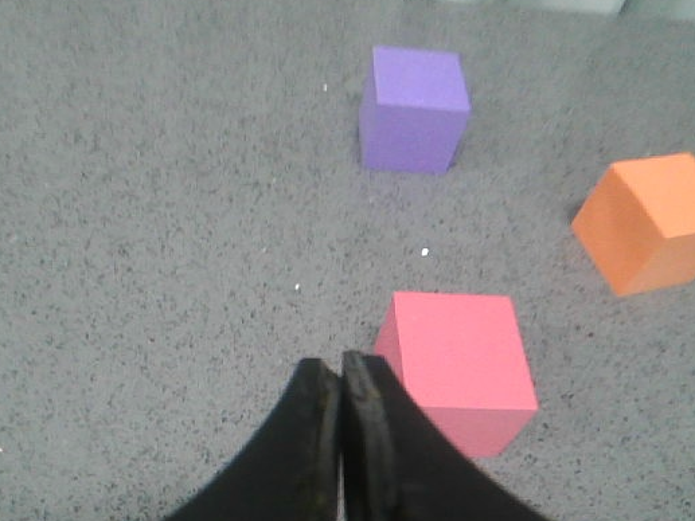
What's the camera depth reading for the spot at pixel [340, 172]? A rough figure will do. about 45 centimeters
farther from camera: the spot at pixel [237, 4] or the spot at pixel [658, 314]? the spot at pixel [237, 4]
Estimate the distance from the camera to the spot at pixel [655, 101]. A rough figure will do. about 55 centimeters
Report the depth value at the spot at pixel [571, 228]. A rough figure will do. about 45 centimeters
Roughly how far is the spot at pixel [485, 128] from the spot at pixel [237, 4] in the actual scene? A rough figure will do. about 23 centimeters
Do you think the spot at pixel [242, 509] or the spot at pixel [485, 128] is closer to the camera? the spot at pixel [242, 509]
